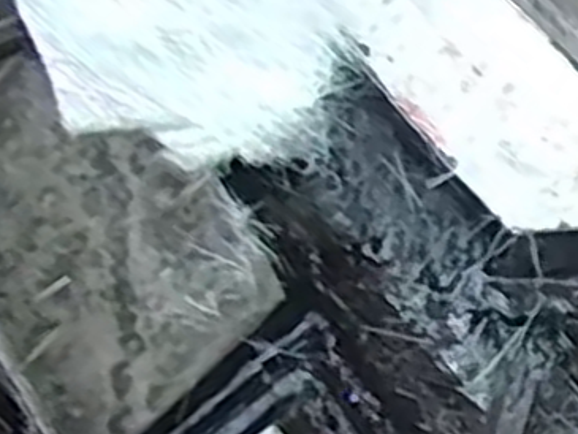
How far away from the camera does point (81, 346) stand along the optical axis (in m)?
1.044

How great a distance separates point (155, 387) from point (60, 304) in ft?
0.424

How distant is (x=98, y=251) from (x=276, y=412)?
449 millimetres

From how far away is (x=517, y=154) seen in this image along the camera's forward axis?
0.697 m

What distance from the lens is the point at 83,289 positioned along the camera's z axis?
1.070 meters

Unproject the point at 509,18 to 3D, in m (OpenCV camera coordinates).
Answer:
(0.153, -0.139, 0.744)

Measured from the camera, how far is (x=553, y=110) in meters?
0.700

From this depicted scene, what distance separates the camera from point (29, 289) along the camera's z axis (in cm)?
107.7

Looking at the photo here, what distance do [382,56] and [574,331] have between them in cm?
23.2

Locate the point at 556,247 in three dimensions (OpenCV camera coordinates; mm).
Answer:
(172, 20, 687)

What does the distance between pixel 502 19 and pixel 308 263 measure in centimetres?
22.0

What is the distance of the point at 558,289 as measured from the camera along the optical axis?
2.354 ft

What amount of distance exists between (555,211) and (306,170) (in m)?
0.194

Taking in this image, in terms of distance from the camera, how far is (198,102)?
77.7cm

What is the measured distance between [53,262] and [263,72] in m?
0.387

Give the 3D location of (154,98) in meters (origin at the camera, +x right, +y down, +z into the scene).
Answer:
(-0.091, -0.081, 0.769)

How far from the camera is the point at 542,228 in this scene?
0.669 meters

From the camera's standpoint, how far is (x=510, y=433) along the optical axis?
0.665 meters
